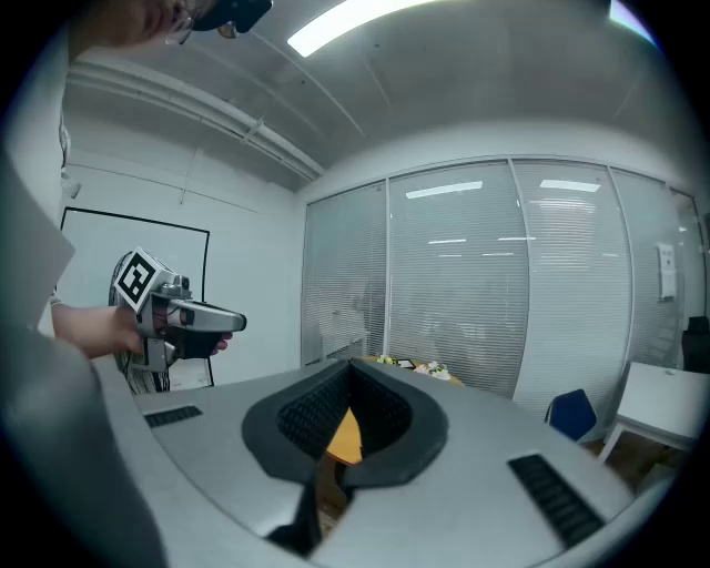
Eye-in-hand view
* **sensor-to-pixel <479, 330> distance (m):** 1.04
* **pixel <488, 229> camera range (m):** 1.03
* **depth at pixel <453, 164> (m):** 1.14
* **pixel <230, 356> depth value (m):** 1.40
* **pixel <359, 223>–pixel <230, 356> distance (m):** 1.91
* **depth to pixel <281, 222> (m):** 1.98
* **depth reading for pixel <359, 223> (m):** 1.63
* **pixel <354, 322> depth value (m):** 1.60
